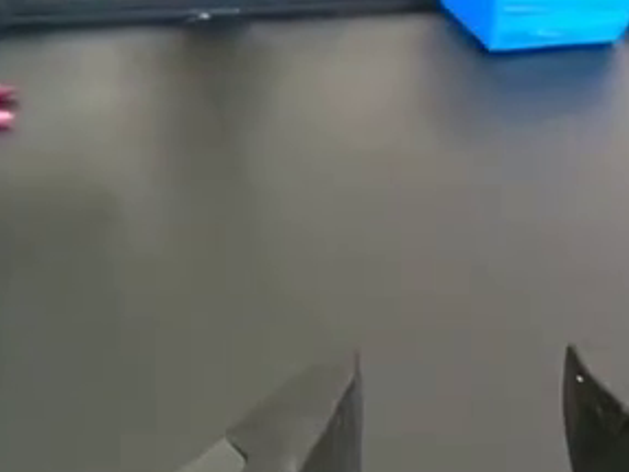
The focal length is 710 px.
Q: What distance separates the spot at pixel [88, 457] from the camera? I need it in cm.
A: 25.7 centimeters.
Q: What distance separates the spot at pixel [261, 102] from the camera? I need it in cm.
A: 45.7 centimeters.
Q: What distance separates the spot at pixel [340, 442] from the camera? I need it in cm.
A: 8.4 centimeters.
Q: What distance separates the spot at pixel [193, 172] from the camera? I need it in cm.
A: 39.4 centimeters.
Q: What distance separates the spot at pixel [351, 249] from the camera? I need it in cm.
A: 35.1 centimeters.
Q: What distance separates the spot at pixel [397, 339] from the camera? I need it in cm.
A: 30.7 centimeters.
